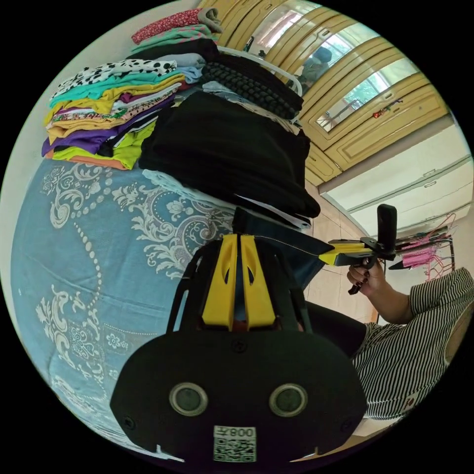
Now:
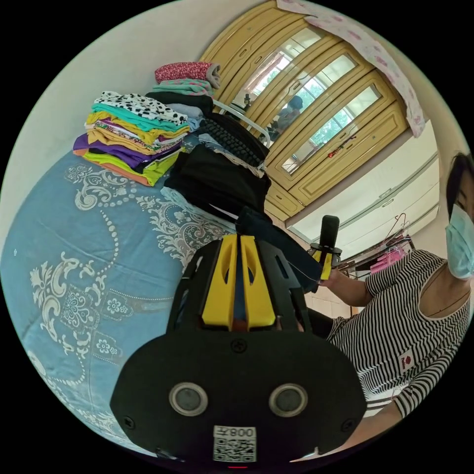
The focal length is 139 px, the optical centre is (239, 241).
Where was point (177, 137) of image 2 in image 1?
[163, 89]
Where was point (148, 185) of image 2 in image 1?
[125, 169]
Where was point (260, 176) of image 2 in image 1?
[295, 132]
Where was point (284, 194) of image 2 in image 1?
[319, 155]
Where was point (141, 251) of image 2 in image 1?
[127, 274]
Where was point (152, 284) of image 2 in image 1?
[149, 317]
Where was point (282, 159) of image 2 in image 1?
[317, 113]
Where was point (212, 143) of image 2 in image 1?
[222, 92]
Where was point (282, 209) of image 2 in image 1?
[316, 173]
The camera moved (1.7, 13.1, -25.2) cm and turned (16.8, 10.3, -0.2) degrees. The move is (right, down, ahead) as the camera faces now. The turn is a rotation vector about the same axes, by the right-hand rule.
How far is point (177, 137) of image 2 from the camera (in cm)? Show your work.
In image 1: (163, 89)
Lens distortion: too large to triangulate
Depth ≈ 61.8 cm
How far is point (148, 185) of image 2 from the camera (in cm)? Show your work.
In image 1: (125, 169)
Lens distortion: too large to triangulate
Depth ≈ 56.2 cm
